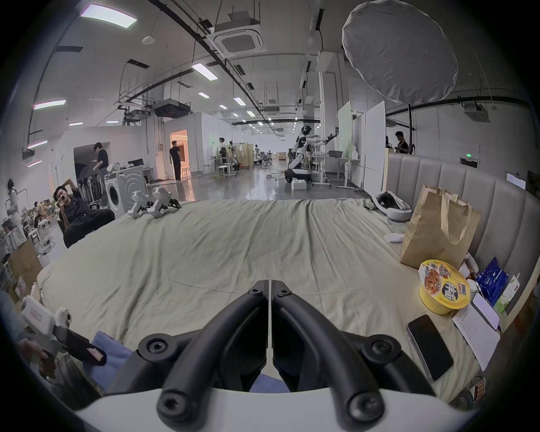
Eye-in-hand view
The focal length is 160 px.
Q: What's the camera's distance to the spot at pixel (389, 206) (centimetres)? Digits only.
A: 75.4
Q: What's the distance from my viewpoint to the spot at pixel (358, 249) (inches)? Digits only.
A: 19.1
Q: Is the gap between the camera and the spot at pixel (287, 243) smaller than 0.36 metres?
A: No.
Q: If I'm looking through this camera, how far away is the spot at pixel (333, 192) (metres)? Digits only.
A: 3.277
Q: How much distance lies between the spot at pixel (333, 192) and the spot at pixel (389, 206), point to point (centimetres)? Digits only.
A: 265.5
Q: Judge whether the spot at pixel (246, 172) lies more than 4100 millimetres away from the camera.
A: Yes.
